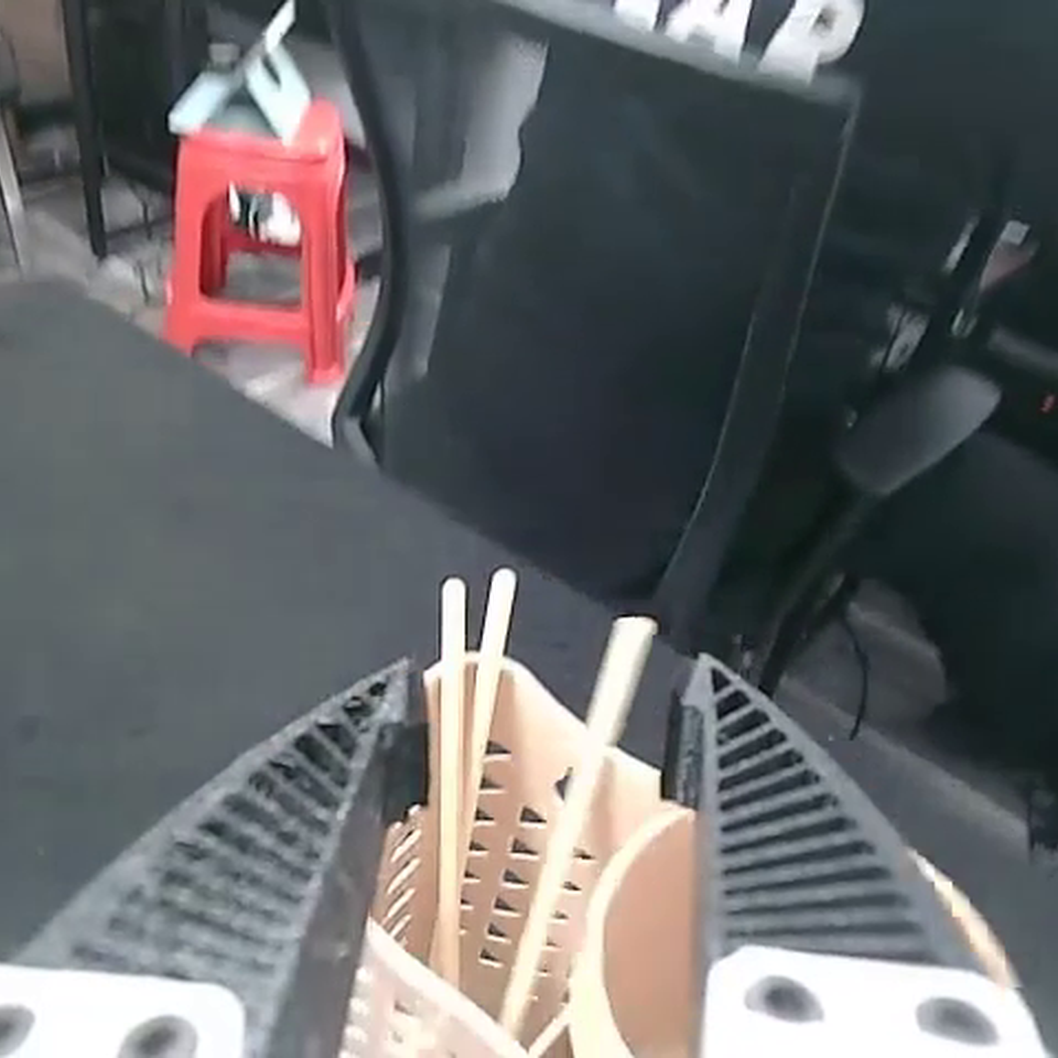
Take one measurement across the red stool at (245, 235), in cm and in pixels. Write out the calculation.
Actual size ~ 30.2 cm
Opposite edges: (175, 230), (346, 244)
Size in the image = sqrt((346 - 175)**2 + (244 - 230)**2) = 172 px
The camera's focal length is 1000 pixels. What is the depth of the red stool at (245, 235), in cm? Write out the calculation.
Distance from the camera = focal length * actual size / size in the image = 1000 * 30.2 / 172 = 175.6 cm
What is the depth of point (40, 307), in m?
0.619
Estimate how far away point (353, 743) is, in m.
0.113
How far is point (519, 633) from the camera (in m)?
0.481
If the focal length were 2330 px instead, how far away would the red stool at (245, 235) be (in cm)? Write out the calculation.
Distance from the camera = focal length * actual size / size in the image = 2330 * 30.2 / 172 = 409.1 cm
